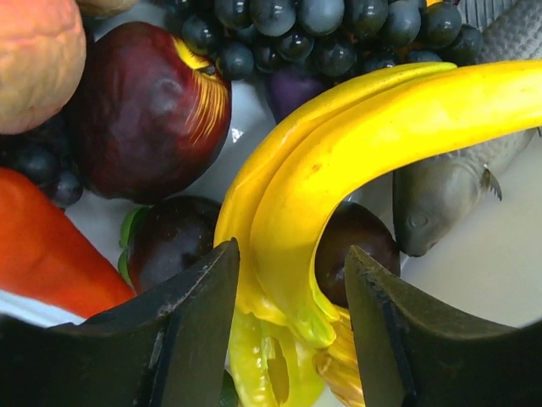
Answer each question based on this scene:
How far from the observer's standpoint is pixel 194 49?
6.90 inches

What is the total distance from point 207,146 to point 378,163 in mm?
82

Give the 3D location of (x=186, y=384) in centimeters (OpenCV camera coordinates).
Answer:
(-1.9, 4.1, 8.4)

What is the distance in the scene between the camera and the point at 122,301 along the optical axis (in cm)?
19.4

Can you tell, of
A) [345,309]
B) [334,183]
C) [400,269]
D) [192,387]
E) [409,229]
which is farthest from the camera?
[400,269]

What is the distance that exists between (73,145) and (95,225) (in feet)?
0.197

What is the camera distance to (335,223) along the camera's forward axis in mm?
195

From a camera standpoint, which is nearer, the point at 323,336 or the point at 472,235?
the point at 323,336

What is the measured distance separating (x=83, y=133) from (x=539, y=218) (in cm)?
20.6

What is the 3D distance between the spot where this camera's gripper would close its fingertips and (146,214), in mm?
86

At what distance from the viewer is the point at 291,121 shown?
5.41 inches

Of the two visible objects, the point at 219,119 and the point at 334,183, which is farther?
the point at 219,119

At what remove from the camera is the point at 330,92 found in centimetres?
13.5

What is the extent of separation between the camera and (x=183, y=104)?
155 millimetres

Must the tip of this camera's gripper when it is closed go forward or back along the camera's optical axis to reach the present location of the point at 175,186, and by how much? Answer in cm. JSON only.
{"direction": "forward", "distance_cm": 3.1}

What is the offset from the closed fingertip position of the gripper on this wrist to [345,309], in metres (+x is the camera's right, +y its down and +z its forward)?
(0.028, 0.030, 0.023)

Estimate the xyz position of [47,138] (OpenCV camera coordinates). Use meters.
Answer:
(-0.099, -0.029, 0.169)

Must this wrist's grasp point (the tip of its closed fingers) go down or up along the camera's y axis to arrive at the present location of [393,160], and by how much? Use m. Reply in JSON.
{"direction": "up", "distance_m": 0.034}

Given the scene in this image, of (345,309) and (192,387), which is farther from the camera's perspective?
(345,309)

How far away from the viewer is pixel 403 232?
0.199 metres

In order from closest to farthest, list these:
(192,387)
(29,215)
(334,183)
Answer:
1. (192,387)
2. (334,183)
3. (29,215)

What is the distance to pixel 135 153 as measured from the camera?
0.162 meters

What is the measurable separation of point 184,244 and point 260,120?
0.292 feet

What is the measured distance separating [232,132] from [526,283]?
0.168 metres

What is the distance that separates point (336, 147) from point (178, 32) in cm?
12.0

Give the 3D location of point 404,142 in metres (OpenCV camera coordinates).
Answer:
(0.043, -0.019, 0.115)

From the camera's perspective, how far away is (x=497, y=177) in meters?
0.184
